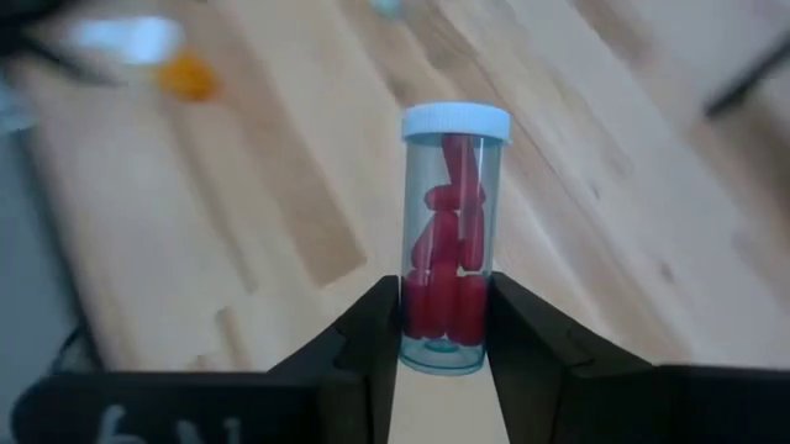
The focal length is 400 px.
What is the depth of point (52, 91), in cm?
40.6
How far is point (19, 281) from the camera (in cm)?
35.0
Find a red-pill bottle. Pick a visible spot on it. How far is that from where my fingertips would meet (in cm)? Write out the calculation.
Where the fingertips would meet: pixel (439, 292), depth ≈ 10.9 cm
Red-pill bottle: pixel (457, 131), depth ≈ 8.9 cm
Forward = object depth - fingertip depth = 8.9 - 10.9 = -2.0 cm
Right of the fingertips ≈ 0.2 cm
Down from the fingertips ≈ -3.9 cm
Distance = √(forward² + right² + down²) = √((-2.0)² + 0.2² + (-3.9)²) = 4.4 cm
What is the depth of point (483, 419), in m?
0.287
